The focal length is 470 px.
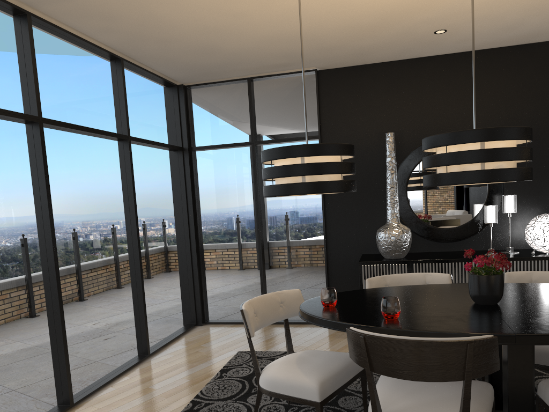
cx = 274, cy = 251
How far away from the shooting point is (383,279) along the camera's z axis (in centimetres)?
344

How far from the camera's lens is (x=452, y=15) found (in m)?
3.66

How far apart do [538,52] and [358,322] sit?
3733 mm

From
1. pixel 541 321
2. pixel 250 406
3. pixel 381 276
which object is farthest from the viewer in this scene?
pixel 381 276

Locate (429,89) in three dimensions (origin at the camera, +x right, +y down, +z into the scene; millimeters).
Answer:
(1556, -1629, 4760)

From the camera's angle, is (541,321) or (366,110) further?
(366,110)

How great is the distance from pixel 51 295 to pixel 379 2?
10.1ft

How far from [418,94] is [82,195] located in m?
3.36

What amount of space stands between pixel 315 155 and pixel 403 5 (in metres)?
1.75

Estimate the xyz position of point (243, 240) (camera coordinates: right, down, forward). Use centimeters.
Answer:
(-35, -12, 539)

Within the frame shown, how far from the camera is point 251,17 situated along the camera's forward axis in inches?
137

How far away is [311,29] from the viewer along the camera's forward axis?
3778 mm

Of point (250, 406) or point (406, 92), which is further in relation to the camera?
point (406, 92)

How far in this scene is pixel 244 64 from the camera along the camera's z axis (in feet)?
15.2

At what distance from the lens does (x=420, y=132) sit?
483cm

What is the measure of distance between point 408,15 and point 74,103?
104 inches

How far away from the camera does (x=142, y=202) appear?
4542mm

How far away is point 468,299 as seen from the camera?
8.83ft

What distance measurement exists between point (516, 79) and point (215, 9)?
3028 mm

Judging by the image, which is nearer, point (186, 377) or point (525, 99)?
point (186, 377)

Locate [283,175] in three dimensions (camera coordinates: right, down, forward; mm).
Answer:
(50, -405, 2518)

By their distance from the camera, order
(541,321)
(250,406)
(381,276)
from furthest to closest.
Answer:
(381,276), (250,406), (541,321)

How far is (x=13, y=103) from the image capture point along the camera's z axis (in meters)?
3.04
